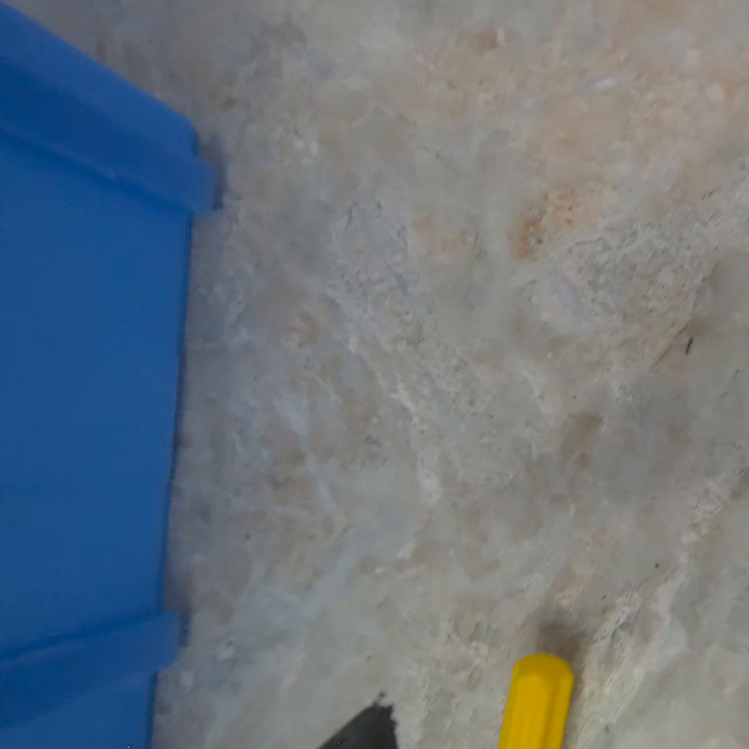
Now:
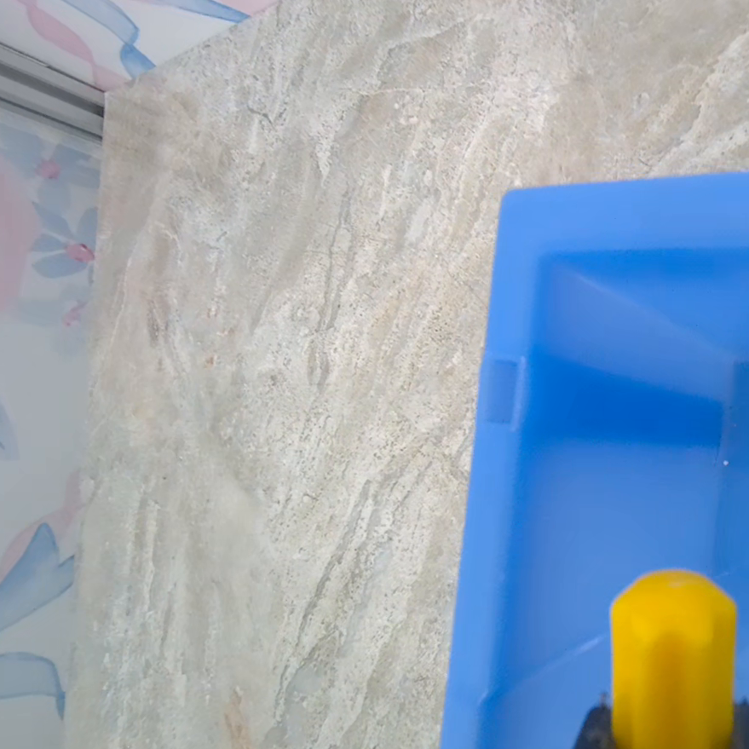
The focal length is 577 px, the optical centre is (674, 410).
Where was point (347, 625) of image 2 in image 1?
out of view
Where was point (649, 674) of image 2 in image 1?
moved
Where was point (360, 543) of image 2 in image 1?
out of view
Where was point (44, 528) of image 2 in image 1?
out of view
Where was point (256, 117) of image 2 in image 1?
out of view
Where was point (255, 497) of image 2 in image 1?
out of view
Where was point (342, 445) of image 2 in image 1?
out of view
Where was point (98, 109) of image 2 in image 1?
out of view
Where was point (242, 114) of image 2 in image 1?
out of view
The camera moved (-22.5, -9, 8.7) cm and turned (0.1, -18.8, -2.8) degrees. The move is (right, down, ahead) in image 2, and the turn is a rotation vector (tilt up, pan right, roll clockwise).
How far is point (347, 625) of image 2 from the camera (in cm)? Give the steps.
In image 1: out of view, so can't triangulate
Estimated depth ≈ 28.0 cm
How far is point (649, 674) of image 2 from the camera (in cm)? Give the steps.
In image 1: it moved, so can't triangulate
Estimated depth ≈ 7.8 cm
